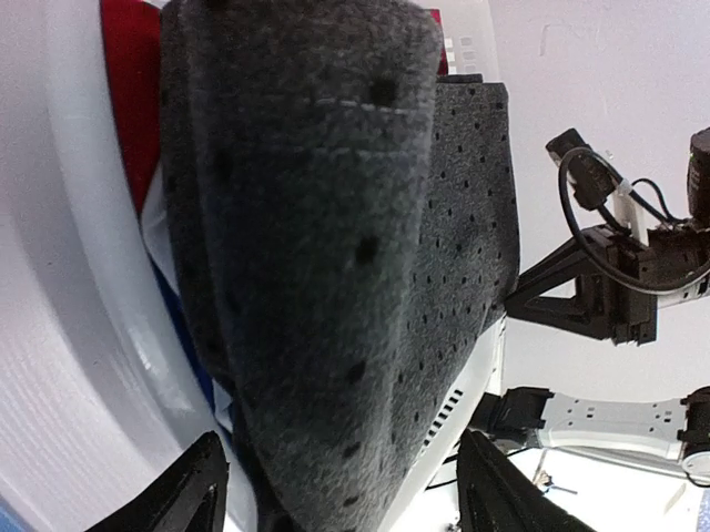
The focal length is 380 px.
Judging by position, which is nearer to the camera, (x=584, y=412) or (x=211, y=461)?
(x=211, y=461)

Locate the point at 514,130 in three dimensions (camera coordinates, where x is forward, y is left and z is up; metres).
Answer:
(0.483, -0.243, 0.185)

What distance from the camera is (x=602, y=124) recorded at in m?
0.397

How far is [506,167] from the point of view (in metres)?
0.234

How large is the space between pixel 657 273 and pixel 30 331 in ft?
1.124

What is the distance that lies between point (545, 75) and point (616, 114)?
4.31 inches

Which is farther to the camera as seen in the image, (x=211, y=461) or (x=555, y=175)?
(x=555, y=175)

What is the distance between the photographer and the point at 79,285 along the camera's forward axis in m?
0.147

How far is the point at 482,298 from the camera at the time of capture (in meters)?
0.221

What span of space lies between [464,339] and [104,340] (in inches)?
7.48

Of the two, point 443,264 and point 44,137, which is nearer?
point 44,137

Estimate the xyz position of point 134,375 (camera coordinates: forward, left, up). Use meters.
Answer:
(0.173, 0.111, -0.061)

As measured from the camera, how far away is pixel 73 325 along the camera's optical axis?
0.478ft

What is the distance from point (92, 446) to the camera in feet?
0.499

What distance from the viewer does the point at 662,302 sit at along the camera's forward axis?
191 millimetres

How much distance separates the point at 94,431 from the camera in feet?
0.504

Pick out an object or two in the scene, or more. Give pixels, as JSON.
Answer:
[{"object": "cloth", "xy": [312, 222]}]

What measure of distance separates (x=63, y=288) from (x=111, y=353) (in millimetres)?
41
